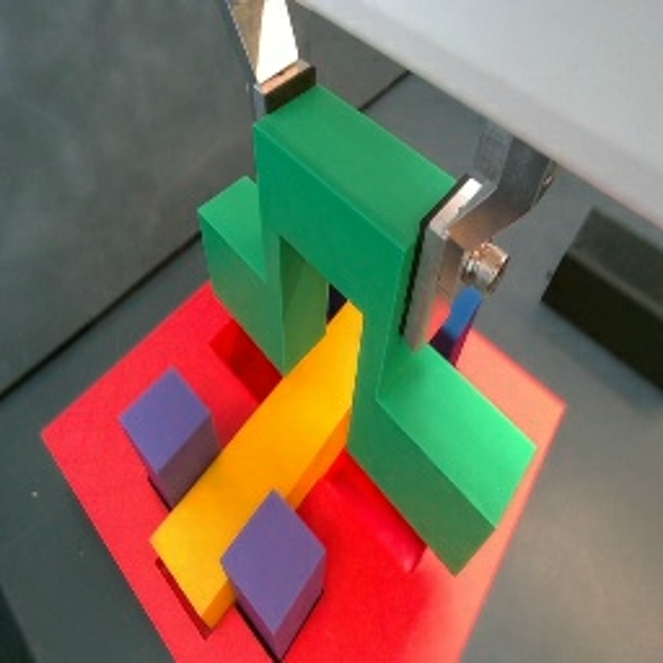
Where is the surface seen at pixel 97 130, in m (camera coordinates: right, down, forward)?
(-0.188, -0.127, 0.333)

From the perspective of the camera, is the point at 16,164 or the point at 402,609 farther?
the point at 16,164

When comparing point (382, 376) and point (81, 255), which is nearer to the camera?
point (382, 376)

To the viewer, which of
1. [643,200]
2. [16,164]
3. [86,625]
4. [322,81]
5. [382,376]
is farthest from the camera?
[322,81]

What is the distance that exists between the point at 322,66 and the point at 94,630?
451 mm

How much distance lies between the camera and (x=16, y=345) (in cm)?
30.5

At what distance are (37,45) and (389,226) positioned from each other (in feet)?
1.109

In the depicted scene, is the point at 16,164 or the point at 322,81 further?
the point at 322,81

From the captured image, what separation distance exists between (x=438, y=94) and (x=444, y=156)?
11.0 centimetres

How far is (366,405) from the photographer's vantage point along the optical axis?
0.519 feet

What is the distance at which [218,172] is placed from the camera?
397 millimetres

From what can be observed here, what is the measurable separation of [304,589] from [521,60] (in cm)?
14.7

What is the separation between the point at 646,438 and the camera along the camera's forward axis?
31.1cm

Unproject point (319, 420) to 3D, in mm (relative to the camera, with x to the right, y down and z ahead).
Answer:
(-2, 34, 216)

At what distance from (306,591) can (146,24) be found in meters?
0.371

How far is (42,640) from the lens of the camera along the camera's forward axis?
0.764 feet

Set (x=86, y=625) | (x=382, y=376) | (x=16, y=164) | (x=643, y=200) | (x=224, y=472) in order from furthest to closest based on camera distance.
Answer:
1. (x=16, y=164)
2. (x=86, y=625)
3. (x=224, y=472)
4. (x=382, y=376)
5. (x=643, y=200)

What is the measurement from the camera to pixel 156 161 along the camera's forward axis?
362 mm

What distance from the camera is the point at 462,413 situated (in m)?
0.150

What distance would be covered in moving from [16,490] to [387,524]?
251 millimetres

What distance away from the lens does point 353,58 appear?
1.623 ft

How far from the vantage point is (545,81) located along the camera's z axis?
0.201ft

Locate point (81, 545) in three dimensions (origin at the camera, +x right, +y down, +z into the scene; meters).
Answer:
(-0.156, 0.102, 0.259)
